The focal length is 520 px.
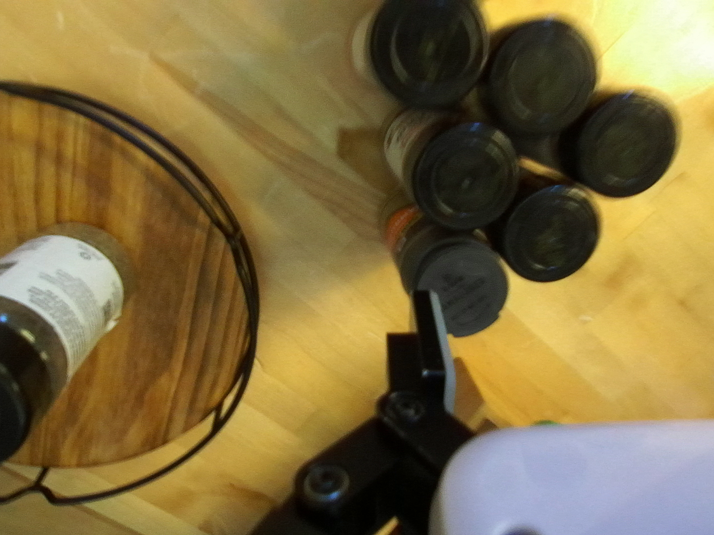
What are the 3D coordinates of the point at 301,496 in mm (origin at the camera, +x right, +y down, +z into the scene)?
(-10, 41, 93)

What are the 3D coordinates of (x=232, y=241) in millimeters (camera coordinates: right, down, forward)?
(-67, -14, 281)

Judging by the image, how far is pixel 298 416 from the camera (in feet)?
1.203

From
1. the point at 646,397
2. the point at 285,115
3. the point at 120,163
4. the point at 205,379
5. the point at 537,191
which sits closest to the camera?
the point at 537,191

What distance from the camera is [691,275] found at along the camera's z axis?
14.07 inches

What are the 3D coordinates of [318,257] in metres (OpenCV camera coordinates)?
(-0.024, -0.006, 0.325)

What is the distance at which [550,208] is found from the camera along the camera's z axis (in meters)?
0.214

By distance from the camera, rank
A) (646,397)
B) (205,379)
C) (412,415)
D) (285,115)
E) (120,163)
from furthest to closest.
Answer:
(646,397) → (205,379) → (285,115) → (120,163) → (412,415)

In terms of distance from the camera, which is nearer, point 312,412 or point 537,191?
point 537,191

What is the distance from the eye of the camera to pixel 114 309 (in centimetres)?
25.5

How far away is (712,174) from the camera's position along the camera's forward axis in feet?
1.087

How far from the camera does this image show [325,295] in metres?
0.335

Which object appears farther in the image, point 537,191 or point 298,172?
point 298,172

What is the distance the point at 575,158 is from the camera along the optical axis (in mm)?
210

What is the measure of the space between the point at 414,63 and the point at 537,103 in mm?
50

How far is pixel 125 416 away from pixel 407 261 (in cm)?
21.1

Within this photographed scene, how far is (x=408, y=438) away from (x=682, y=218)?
12.77 inches

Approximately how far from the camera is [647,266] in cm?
35.1

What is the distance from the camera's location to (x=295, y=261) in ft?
1.065

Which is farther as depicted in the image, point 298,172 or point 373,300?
point 373,300

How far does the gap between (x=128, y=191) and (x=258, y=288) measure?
3.46 inches

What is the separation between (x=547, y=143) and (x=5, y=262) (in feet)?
0.763

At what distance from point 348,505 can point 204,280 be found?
0.223 m
